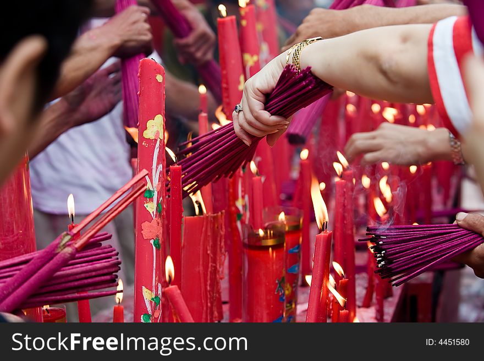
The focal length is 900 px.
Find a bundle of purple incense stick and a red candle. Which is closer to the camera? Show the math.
Bundle of purple incense stick: pixel (227, 143), depth ≈ 144.9 cm
Red candle: pixel (151, 195), depth ≈ 128.9 cm
Comparison: 128.9 < 144.9
Closer to the camera: red candle
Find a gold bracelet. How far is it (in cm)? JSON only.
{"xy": [298, 50], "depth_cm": 137.2}
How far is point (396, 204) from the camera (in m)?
1.694
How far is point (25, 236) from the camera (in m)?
1.342
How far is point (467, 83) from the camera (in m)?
1.111
